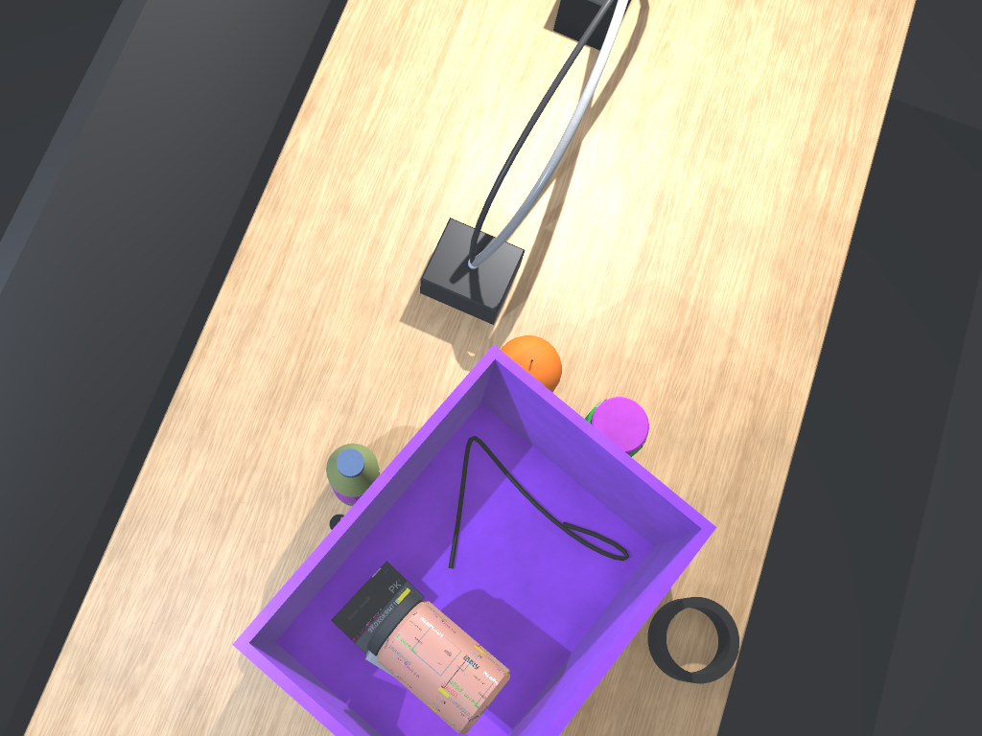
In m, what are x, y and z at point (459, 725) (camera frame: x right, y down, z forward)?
(-0.032, 0.370, 1.091)

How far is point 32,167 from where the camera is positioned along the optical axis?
2202mm

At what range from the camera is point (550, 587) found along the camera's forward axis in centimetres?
127.6

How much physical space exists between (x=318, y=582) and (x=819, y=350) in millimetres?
705

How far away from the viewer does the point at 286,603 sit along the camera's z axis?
1.06 metres

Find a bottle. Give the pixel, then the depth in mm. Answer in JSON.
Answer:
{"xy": [351, 471], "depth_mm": 1140}

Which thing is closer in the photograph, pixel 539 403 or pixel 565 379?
pixel 539 403

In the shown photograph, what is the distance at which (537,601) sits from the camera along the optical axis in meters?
1.27

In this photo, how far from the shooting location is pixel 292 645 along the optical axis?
1236mm

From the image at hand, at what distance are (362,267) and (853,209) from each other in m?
0.67

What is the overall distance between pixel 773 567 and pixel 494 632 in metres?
1.03

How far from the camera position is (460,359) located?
1340mm

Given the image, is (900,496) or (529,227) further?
(900,496)

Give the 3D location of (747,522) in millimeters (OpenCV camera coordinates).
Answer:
(320, 193, 1318)

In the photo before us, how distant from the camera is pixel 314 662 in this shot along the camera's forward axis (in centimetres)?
123.3

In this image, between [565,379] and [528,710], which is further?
[565,379]

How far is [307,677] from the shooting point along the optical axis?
1.16 metres

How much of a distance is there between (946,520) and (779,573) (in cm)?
37.7
